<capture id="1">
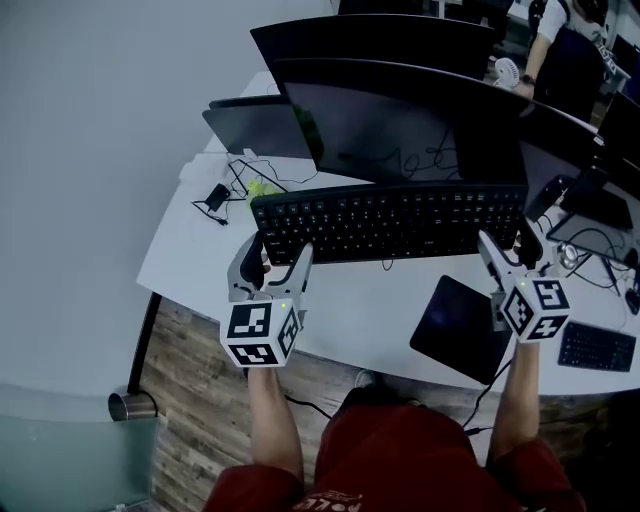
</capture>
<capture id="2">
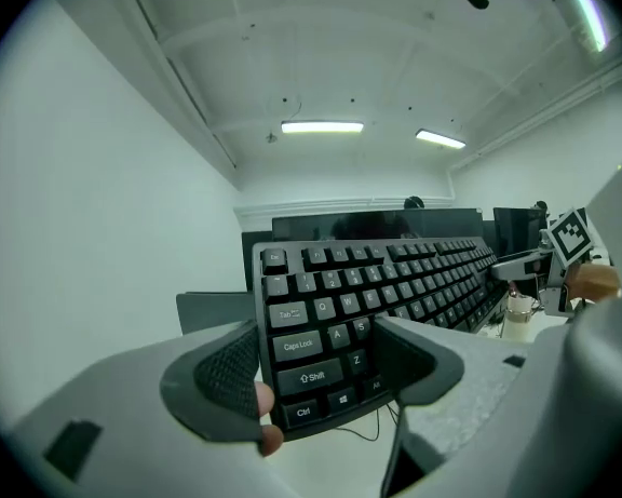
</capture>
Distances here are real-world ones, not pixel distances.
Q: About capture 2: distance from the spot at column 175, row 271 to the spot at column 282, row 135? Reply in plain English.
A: The distance separating the spot at column 175, row 271 and the spot at column 282, row 135 is roughly 2.87m.
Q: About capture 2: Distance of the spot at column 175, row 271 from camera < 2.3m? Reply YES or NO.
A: YES
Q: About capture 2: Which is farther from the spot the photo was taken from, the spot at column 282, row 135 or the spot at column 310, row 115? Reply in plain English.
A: Between the spot at column 282, row 135 and the spot at column 310, row 115, the greater distance from the camera belongs to the spot at column 282, row 135.
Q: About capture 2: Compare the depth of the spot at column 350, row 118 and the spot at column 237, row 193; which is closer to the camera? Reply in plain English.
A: Between the spot at column 350, row 118 and the spot at column 237, row 193, the one that comes first in depth is the spot at column 350, row 118.
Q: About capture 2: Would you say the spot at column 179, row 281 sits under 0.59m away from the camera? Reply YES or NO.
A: NO
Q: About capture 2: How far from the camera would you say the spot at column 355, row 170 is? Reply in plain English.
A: The spot at column 355, row 170 sits 3.33m from the camera.
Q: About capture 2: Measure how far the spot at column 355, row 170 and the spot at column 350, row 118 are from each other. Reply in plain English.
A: The segment joining the spot at column 355, row 170 and the spot at column 350, row 118 has a length of 1.20m.
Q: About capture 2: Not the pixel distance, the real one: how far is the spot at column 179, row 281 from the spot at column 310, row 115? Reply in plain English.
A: Straight-line distance, the spot at column 179, row 281 to the spot at column 310, row 115: 3.04m.
